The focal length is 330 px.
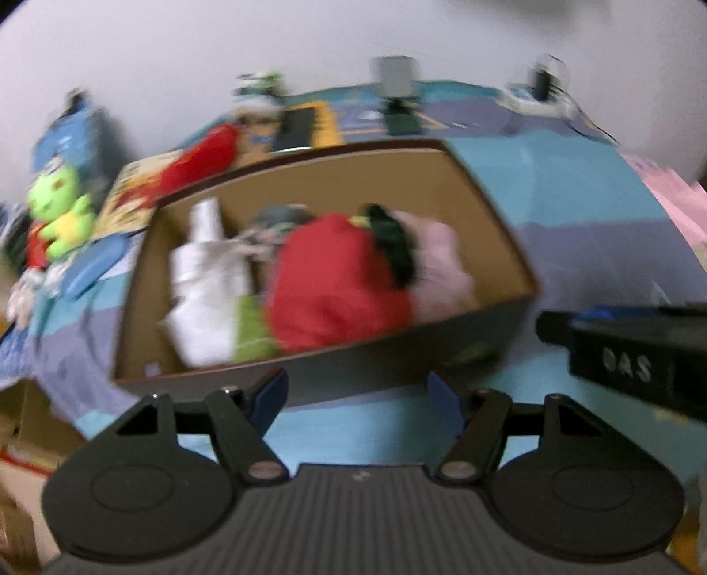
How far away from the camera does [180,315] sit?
28.0 centimetres

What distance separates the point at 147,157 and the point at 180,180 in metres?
0.29

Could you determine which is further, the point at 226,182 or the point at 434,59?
the point at 434,59

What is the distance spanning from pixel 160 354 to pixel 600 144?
2.673 feet

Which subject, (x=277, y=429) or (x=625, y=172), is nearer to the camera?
(x=277, y=429)

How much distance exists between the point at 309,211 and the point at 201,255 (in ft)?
0.45

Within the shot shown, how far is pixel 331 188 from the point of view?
1.146ft

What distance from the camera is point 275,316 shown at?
0.786 ft

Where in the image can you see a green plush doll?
(62, 212)

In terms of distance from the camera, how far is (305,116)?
561 mm

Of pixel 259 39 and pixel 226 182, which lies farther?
pixel 259 39

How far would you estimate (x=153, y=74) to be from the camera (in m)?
0.46

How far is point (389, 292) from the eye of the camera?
23.6cm

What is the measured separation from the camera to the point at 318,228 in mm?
263

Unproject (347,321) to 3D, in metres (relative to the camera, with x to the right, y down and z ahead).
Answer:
(-0.011, 0.018, 0.215)

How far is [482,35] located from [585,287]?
0.56 metres

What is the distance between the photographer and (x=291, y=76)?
55.1 cm

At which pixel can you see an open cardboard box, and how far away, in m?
(495, 230), 0.259 m

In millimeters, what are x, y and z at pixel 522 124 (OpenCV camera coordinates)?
(313, -334, 535)
